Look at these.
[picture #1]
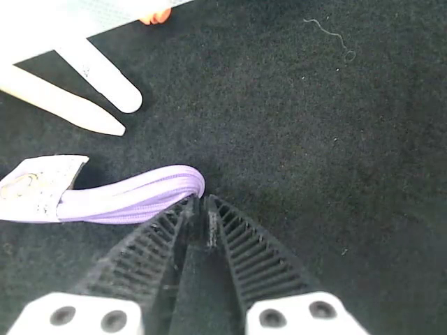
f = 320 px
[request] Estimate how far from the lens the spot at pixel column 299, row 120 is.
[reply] around 5.8in
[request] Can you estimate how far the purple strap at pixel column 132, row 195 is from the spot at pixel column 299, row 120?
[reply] around 3.2in
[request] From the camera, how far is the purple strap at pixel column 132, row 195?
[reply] around 5.0in
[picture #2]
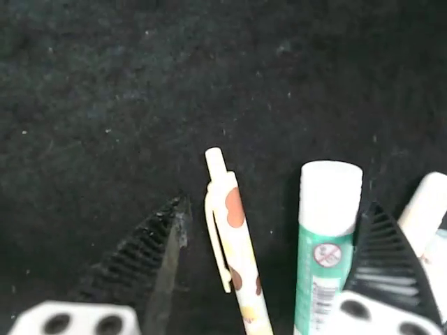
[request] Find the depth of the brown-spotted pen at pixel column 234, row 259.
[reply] around 4.8in
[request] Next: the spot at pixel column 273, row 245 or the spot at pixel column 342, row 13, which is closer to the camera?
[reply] the spot at pixel column 342, row 13
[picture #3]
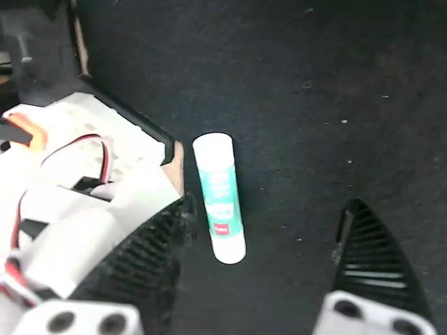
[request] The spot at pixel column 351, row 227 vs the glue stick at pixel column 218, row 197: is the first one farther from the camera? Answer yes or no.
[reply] no
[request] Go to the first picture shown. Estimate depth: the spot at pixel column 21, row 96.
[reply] around 5.5in
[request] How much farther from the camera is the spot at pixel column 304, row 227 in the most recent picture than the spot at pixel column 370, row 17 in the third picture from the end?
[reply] 1.9in
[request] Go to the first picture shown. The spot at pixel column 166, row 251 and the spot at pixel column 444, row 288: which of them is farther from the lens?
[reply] the spot at pixel column 444, row 288
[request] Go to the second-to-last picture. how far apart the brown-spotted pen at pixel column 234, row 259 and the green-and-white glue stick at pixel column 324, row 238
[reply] around 1.4in
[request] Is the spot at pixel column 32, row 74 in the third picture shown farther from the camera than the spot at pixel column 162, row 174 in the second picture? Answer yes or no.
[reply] yes
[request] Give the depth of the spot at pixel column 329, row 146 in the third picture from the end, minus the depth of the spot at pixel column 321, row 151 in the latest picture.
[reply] -0.9in
